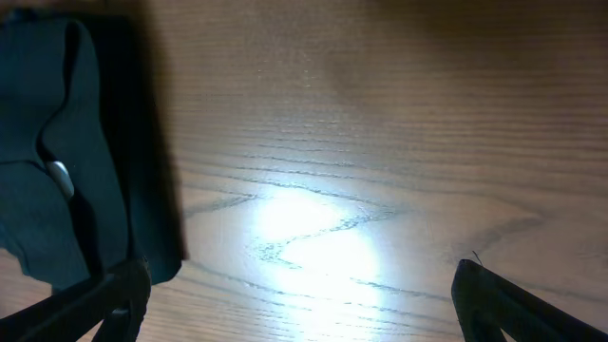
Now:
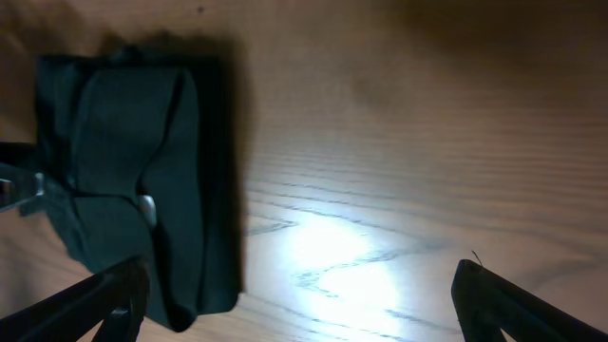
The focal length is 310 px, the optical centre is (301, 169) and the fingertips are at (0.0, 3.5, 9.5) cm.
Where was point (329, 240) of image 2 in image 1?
[291, 211]
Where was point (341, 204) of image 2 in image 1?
[301, 174]
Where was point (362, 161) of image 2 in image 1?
[321, 130]
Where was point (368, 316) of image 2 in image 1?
[334, 286]
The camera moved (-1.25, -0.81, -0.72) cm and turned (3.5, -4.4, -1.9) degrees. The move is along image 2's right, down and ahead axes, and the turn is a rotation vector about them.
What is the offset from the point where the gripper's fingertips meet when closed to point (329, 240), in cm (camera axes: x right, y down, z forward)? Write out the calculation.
In image 1: (291, 211)
Lens distortion: small
With the camera's turn undone = (291, 211) rotated by (-3.5, 4.4, 1.9) degrees = (313, 231)
Disparity in x = 313 - 329 = -16 px
Pixels from centre = 313 - 301 = 12 px
Depth = (focal length * move right - pixels from centre * move ahead) / disparity = (310 * (-1.25) - 12 * (-0.72)) / (-16) = (-387.5 - (-8.64)) / (-16) = -378.86 / (-16) = 23.7 cm
Right of the camera = (x - centre x) * depth / focal length = (329 - 301) * 23.7 / 310 = 2.1 cm
Down from the camera = (y - centre y) * depth / focal length = (240 - 169) * 23.7 / 310 = 5.4 cm
From the fingertips = (right, down, depth) - fingertips = (2.1, 5.4, 23.7) - (0.0, 3.5, 9.5) = (2.1, 1.9, 14.2) cm
Between the fingers? no
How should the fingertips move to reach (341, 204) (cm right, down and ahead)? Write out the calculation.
In image 1: (301, 174)
Lens distortion: small
With the camera's turn undone = (301, 174) rotated by (-3.5, 4.4, 1.9) degrees = (324, 193)
Disparity in x = 324 - 341 = -17 px
Pixels from centre = 324 - 301 = 23 px
Depth = (focal length * move right - pixels from centre * move ahead) / disparity = (310 * (-1.25) - 23 * (-0.72)) / (-17) = (-387.5 - (-16.56)) / (-17) = -370.94 / (-17) = 21.8 cm
Right of the camera = (x - centre x) * depth / focal length = (341 - 301) * 21.8 / 310 = 2.8 cm
Down from the camera = (y - centre y) * depth / focal length = (204 - 169) * 21.8 / 310 = 2.5 cm
From the fingertips = (right, down, depth) - fingertips = (2.8, 2.5, 21.8) - (0.0, 3.5, 9.5) = (2.8, -1.0, 12.3) cm
Between the fingers? no
